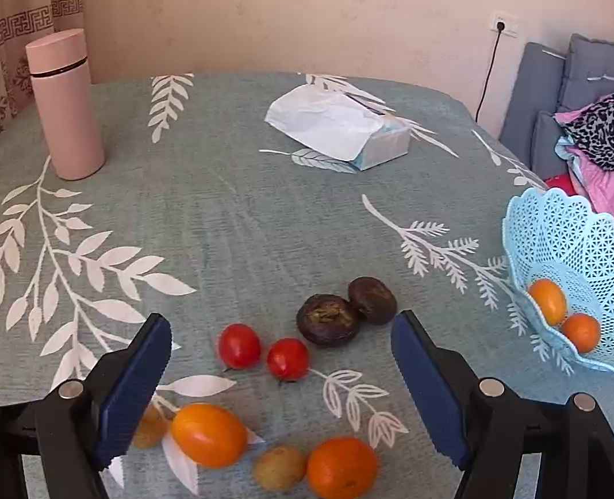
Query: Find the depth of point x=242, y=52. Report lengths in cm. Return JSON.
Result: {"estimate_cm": 95.1}
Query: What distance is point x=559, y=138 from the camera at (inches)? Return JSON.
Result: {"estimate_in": 45.8}
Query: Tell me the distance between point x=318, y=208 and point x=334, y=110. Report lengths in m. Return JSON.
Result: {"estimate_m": 0.119}
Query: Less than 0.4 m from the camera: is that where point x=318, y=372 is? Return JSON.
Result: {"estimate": true}
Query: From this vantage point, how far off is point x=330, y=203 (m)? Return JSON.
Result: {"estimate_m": 0.341}
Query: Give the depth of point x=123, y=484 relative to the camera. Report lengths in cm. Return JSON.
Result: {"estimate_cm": 14.7}
